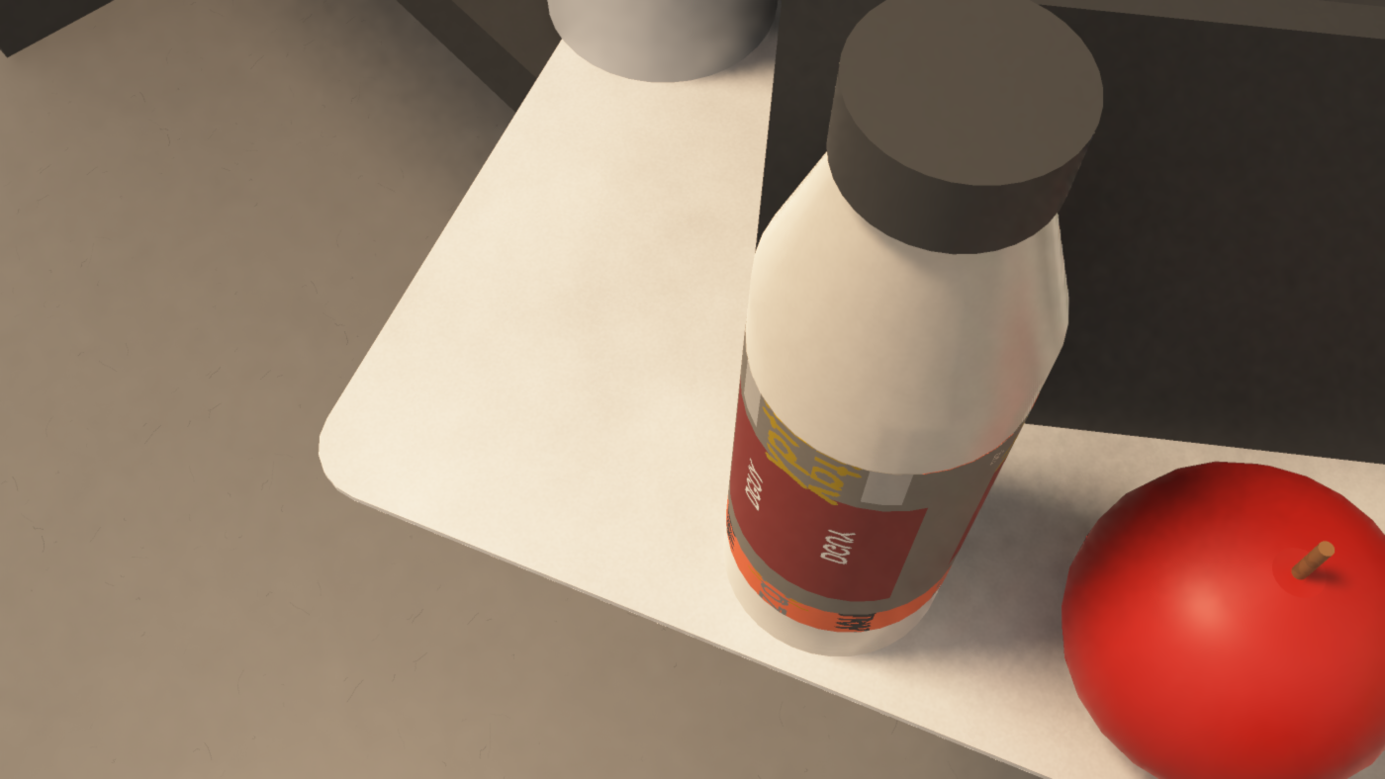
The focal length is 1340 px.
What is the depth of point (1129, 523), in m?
0.233
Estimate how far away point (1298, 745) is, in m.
0.214
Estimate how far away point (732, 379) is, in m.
0.295
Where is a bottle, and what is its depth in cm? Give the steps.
Pixel: (903, 316)
Edge pixels: (749, 299), (1060, 349)
Size in pixels = √((1060 − 749)² + (349 − 299)²) = 315 px
Real size ≈ 4.3 cm
Distance = focal length × real size / size in pixels = 1340 × 4.3 / 315 = 18.3 cm
